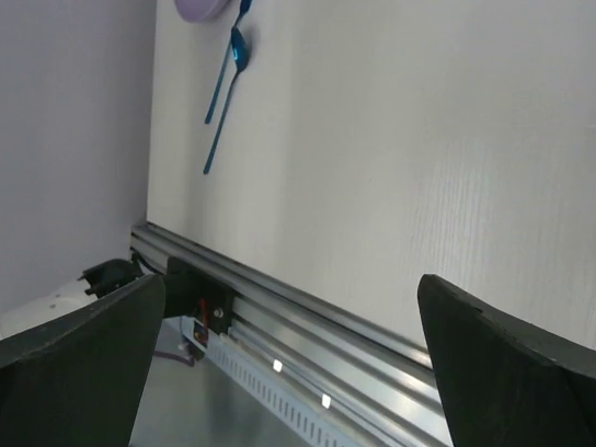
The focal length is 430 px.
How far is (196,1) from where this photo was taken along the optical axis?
61.1cm

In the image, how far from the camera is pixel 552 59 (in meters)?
0.263

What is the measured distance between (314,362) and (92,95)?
64.4 centimetres

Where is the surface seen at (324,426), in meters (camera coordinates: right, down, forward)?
(0.027, 0.206, 0.435)

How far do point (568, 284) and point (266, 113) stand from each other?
35.6 cm

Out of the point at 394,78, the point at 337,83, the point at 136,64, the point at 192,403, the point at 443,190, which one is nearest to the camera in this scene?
the point at 443,190

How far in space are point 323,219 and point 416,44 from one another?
0.181 m

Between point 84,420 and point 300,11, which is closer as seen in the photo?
point 84,420

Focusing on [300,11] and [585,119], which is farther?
[300,11]

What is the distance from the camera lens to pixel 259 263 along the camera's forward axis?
1.724ft

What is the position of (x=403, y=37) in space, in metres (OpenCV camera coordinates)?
(0.087, -0.153, 0.349)

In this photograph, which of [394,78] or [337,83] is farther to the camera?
[337,83]

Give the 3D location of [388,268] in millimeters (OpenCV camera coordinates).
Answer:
(78, 39, 371)

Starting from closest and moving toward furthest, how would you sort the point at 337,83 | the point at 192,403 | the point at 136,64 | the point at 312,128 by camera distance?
the point at 337,83 < the point at 312,128 < the point at 192,403 < the point at 136,64

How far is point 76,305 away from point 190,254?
187 millimetres

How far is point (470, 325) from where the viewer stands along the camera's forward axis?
0.347 feet

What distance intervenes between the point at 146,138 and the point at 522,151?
0.749 metres

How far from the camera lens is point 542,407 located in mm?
75

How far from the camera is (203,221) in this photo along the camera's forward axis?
63.5 cm

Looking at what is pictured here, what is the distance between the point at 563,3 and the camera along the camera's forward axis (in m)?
0.257

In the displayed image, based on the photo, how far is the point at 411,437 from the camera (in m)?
0.357

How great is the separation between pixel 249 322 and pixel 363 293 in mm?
204

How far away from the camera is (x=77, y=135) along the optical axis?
78.3 cm
